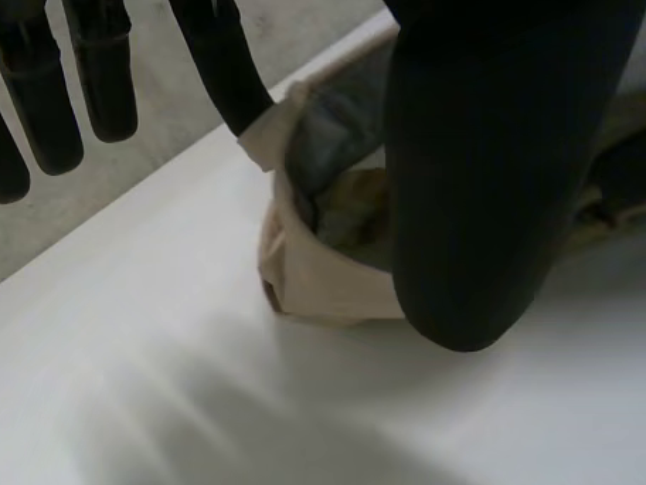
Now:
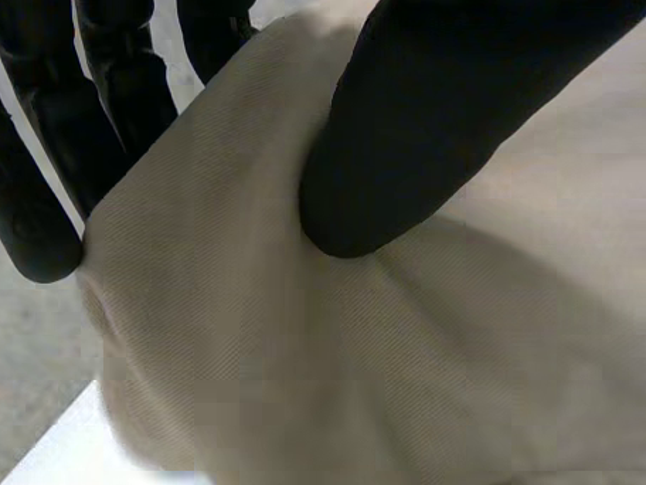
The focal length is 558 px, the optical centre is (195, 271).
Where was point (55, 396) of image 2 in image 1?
out of view
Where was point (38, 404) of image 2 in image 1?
out of view
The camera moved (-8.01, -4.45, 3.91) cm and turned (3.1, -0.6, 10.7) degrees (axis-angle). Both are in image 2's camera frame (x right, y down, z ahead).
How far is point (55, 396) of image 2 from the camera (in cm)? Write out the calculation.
Match in image 1: out of view, so can't triangulate
Depth by eye ≈ 57.6 cm
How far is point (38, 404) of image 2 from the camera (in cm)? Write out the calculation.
Match in image 1: out of view, so can't triangulate
Depth by eye ≈ 57.0 cm
